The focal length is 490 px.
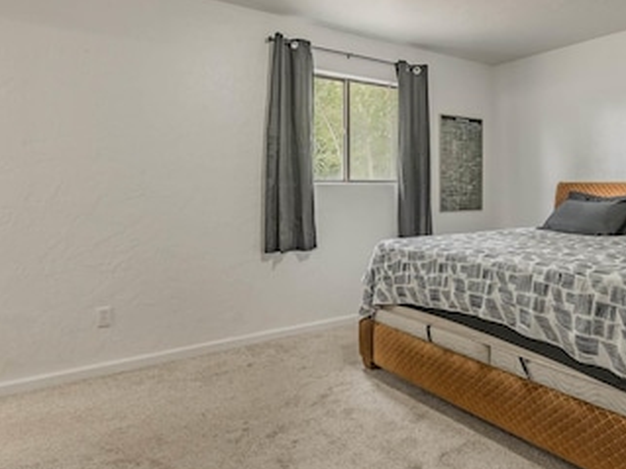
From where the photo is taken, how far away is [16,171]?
3164 millimetres

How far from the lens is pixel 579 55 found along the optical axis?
154 inches

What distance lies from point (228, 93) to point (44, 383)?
82.1 inches

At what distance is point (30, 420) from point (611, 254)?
3.05m

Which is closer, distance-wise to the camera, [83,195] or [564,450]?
[564,450]

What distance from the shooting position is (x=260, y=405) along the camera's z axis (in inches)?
110

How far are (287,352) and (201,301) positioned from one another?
2.27 feet

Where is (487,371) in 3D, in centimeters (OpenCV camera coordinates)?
(82, 63, 218)

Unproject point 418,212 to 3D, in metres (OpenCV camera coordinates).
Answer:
(0.99, -0.20, 4.32)

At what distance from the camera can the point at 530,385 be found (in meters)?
1.96

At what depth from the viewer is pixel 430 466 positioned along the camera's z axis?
6.67ft

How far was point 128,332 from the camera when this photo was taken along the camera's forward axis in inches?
138

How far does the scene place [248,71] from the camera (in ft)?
12.1

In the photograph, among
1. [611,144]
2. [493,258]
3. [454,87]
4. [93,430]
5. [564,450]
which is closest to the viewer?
[564,450]

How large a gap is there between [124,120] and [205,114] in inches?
19.3

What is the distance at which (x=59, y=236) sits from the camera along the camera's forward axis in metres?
3.29

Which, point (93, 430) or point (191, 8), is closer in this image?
point (93, 430)

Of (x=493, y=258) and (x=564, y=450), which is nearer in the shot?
(x=564, y=450)

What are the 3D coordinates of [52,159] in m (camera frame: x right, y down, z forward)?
(-1.45, -0.46, 3.24)

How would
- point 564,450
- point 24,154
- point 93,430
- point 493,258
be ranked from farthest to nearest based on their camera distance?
point 24,154 > point 93,430 > point 493,258 > point 564,450

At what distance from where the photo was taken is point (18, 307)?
3231 millimetres

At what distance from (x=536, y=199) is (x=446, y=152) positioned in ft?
3.34

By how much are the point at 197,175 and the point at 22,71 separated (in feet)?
3.58
